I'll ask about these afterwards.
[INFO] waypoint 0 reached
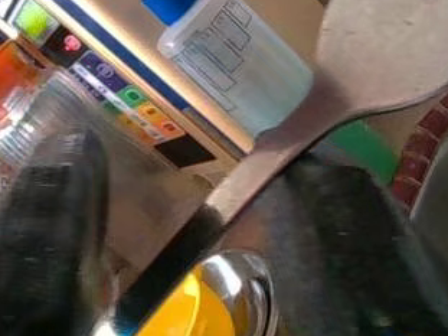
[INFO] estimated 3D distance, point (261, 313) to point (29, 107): 9.3 in.
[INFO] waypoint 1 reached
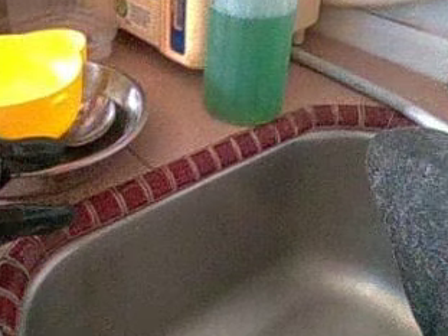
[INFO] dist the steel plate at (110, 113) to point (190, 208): 3.2 in.
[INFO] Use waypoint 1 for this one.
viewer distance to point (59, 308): 12.8 in.
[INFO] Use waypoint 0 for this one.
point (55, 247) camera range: 2.6 in.
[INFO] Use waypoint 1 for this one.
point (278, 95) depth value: 16.3 in.
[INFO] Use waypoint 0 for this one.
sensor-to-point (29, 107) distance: 17.5 in.
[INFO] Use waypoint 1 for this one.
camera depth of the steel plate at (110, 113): 14.8 in.
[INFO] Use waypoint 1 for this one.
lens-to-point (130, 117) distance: 14.5 in.
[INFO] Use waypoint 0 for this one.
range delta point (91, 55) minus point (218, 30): 3.3 in.
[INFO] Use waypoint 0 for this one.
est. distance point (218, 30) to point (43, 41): 7.2 in.
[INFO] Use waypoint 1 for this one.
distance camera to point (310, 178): 17.7 in.
